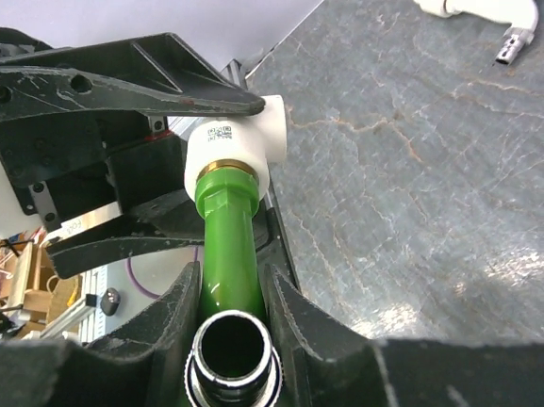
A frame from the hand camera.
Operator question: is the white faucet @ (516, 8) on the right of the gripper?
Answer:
Yep.
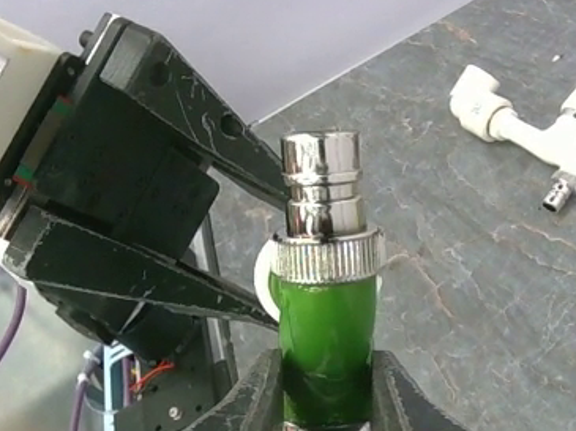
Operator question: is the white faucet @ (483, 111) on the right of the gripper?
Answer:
Yep.
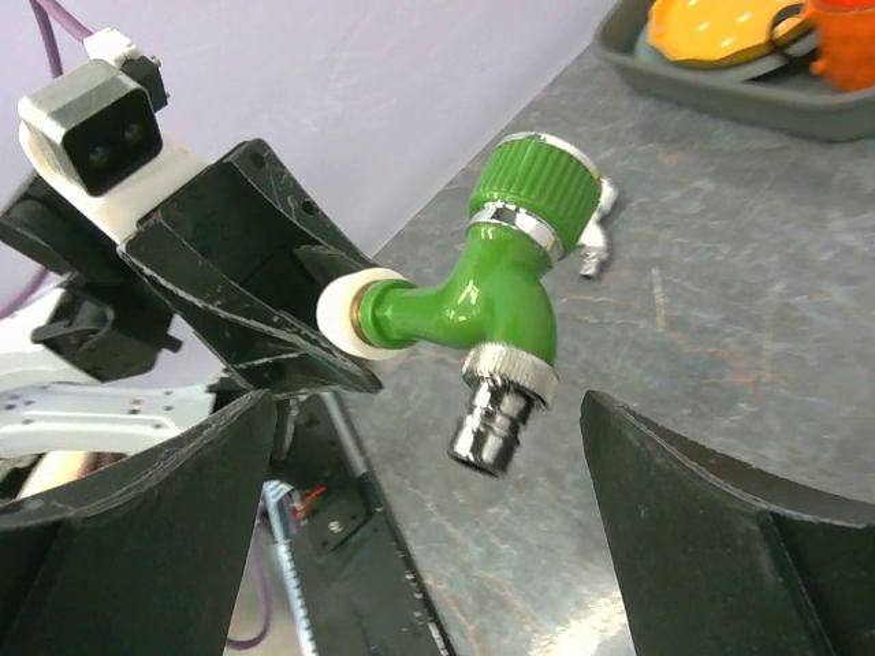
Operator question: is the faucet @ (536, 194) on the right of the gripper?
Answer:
Yep.
